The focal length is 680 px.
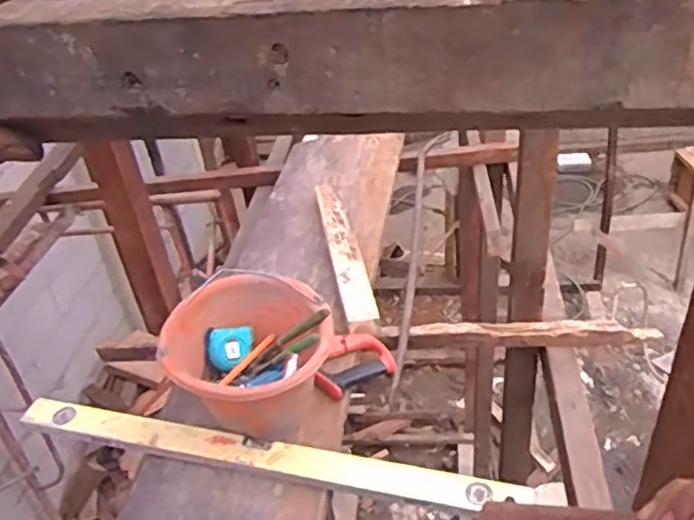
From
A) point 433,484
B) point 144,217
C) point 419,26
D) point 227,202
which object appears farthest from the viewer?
point 227,202

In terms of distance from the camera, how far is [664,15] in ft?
0.700

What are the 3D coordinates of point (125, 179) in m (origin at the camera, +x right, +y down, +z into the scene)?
(-0.379, -0.137, 1.164)

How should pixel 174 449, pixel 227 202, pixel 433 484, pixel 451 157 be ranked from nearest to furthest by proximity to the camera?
1. pixel 433 484
2. pixel 174 449
3. pixel 451 157
4. pixel 227 202

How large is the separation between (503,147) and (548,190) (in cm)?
67.0

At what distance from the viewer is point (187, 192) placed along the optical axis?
2.021m

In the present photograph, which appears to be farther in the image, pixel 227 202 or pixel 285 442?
pixel 227 202

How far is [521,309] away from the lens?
1205mm

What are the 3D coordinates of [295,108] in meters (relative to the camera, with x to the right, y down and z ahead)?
(-0.019, -0.055, 0.248)

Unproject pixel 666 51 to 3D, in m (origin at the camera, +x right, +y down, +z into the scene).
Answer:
(0.104, -0.067, 0.220)

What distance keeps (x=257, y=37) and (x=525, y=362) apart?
1186 mm

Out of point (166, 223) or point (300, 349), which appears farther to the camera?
point (166, 223)

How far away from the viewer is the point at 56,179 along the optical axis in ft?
6.533

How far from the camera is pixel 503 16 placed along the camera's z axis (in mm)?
220

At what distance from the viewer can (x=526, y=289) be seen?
117.9 cm

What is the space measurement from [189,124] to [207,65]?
34 millimetres

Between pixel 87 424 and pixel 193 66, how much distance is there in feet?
3.101

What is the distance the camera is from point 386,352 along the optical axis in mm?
1132

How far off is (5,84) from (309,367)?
703mm

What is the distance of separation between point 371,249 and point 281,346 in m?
0.446

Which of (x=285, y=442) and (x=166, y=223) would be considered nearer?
(x=285, y=442)

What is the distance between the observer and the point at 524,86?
234 mm

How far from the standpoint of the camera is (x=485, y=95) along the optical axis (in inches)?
9.37
